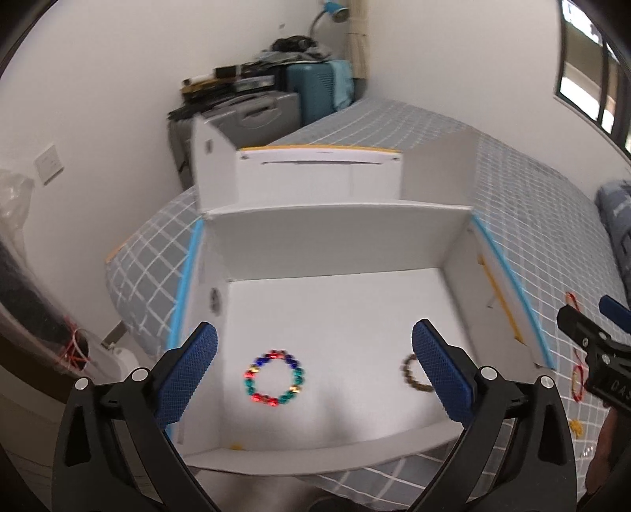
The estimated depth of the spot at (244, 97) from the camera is sixty-six centimetres.
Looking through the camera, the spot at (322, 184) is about forty-six centimetres away.
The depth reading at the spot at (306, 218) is twenty-six centimetres.
